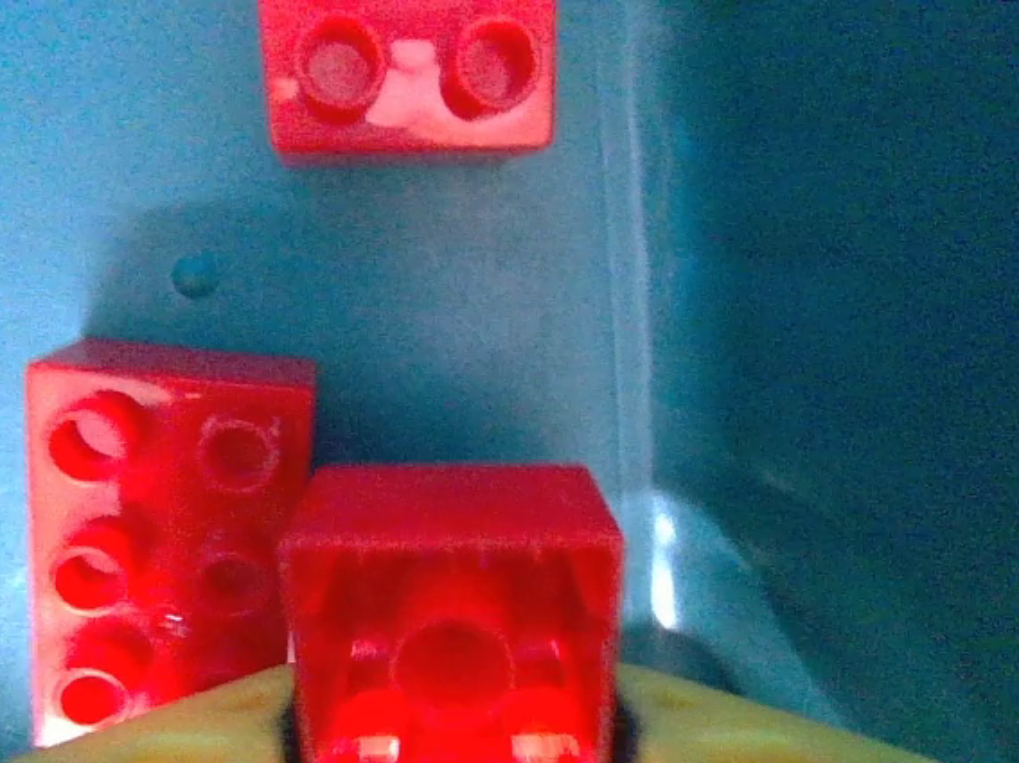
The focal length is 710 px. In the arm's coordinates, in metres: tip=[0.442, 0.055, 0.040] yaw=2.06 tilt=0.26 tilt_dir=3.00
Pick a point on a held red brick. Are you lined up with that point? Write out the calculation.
Held red brick: at (448, 629)
Where the gripper would land: (457, 699)
Gap right in the picture ≈ -0.003 m
Gap up in the picture ≈ 0.022 m
Picture right, in the arm's axes = (cos(yaw), sin(yaw)) = (cos(2.06), sin(2.06)) = (-0.470, 0.883)
Picture up, in the arm's axes = (-sin(yaw), cos(yaw)) = (-0.883, -0.470)
Move = gap right * picture right + gap up * picture up = -0.003 * (-0.470, 0.883) + 0.022 * (-0.883, -0.470) = (-0.018, -0.013) m
New position = tip + move = (0.442, 0.055) + (-0.018, -0.013) = (0.424, 0.042) m
Length of the move = sqrt((-0.018)^2 + (-0.013)^2) = 0.022 m
Lined up (within 0.02 m)? 0.022 >= 0.02, so no
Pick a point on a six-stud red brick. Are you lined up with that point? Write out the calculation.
Six-stud red brick: at (166, 530)
Where the gripper would land: (457, 699)
Gap right in the picture ≈ -0.034 m
Gap up in the picture ≈ 0.025 m
Picture right, in the arm's axes = (cos(yaw), sin(yaw)) = (cos(2.06), sin(2.06)) = (-0.470, 0.883)
Picture up, in the arm's axes = (-sin(yaw), cos(yaw)) = (-0.883, -0.470)
Move = gap right * picture right + gap up * picture up = -0.034 * (-0.470, 0.883) + 0.025 * (-0.883, -0.470) = (-0.006, -0.042) m
New position = tip + move = (0.442, 0.055) + (-0.006, -0.042) = (0.436, 0.013) m
Length of the move = sqrt((-0.006)^2 + (-0.042)^2) = 0.042 m
Lined up (within 0.02 m)? 0.042 >= 0.02, so no
